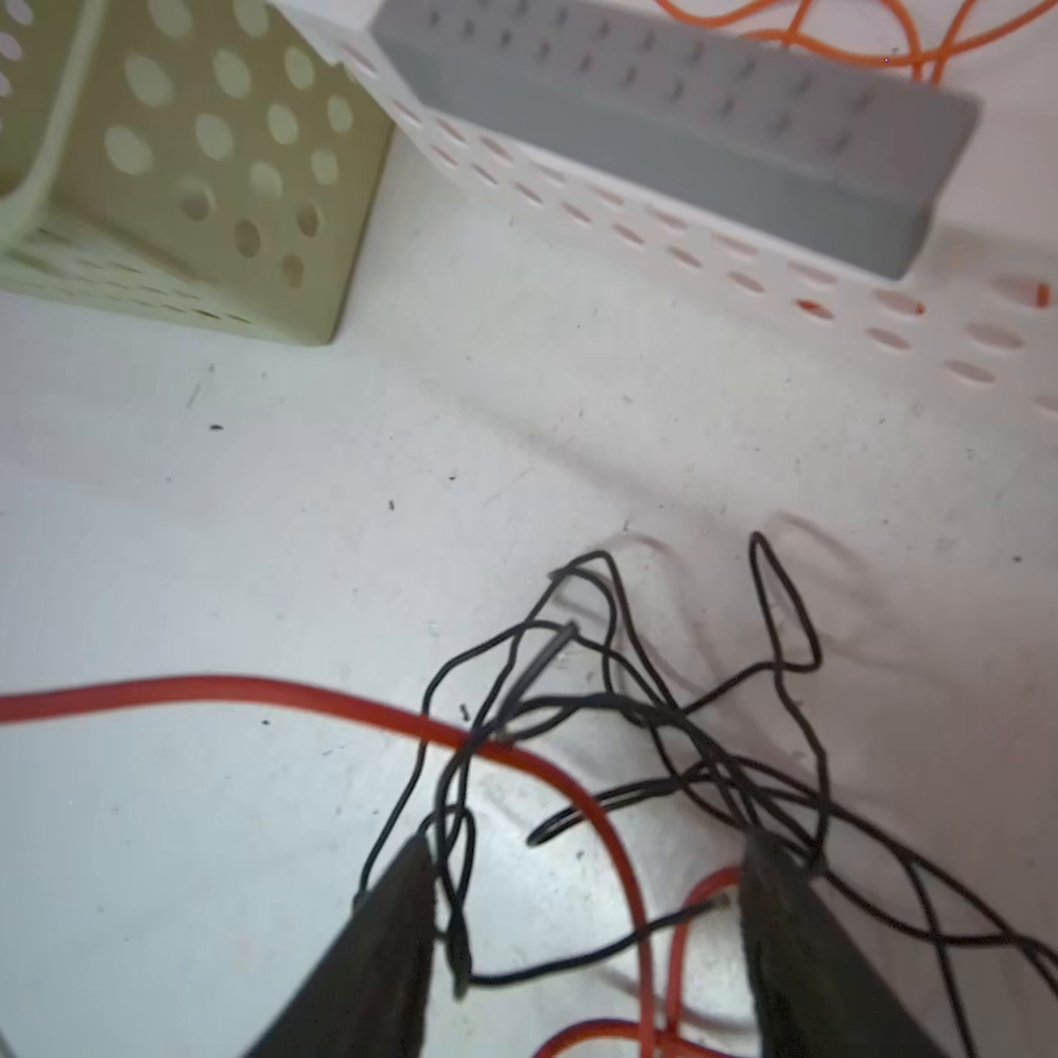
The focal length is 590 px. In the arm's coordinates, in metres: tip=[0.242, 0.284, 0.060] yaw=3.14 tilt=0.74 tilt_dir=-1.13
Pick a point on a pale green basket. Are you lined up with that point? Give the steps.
Pale green basket: pixel (127, 156)
Spot straight below the gripper: (646, 796)
Offset right in the picture ≈ -0.087 m
Offset up in the picture ≈ 0.127 m
Picture right, in the arm's axes = (cos(yaw), sin(yaw)) = (cos(3.14), sin(3.14)) = (-1.000, 0.002)
Picture up, in the arm's axes = (-sin(yaw), cos(yaw)) = (-0.002, -1.000)
Move = offset right * picture right + offset up * picture up = -0.087 * (-1.000, 0.002) + 0.127 * (-0.002, -1.000) = (0.087, -0.127) m
New position = tip + move = (0.242, 0.284) + (0.087, -0.127) = (0.329, 0.157) m
Distance to move = sqrt(0.087^2 + (-0.127)^2) = 0.154 m
Lined up (within 0.02 m)? 0.154 >= 0.02, so no
